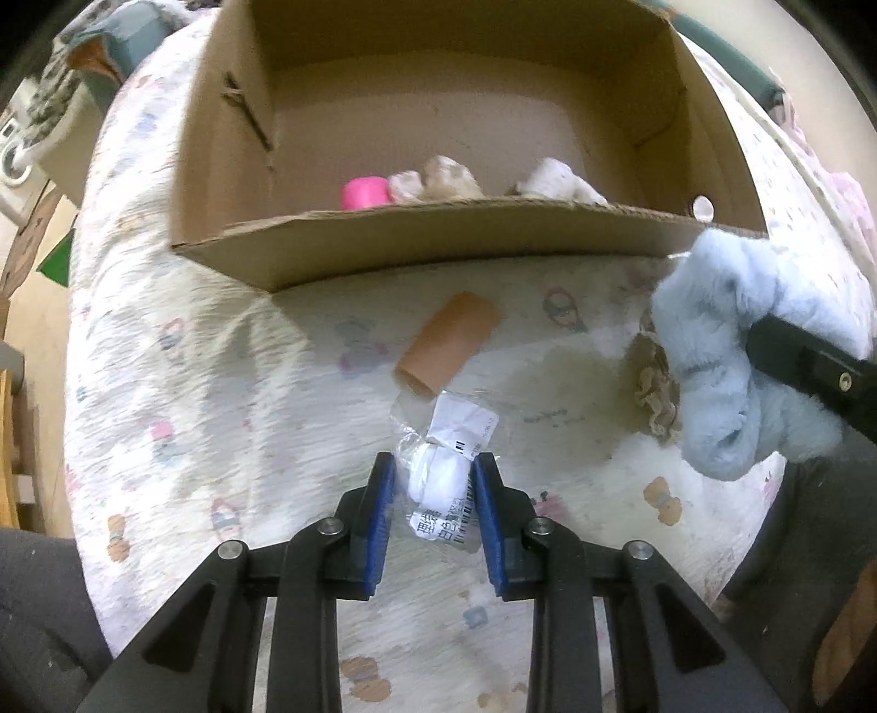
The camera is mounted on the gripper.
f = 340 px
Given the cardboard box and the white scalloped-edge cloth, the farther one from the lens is the cardboard box.
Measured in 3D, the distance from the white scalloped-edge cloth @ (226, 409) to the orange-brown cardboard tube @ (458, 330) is 11 centimeters.
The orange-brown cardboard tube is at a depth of 16 centimeters.
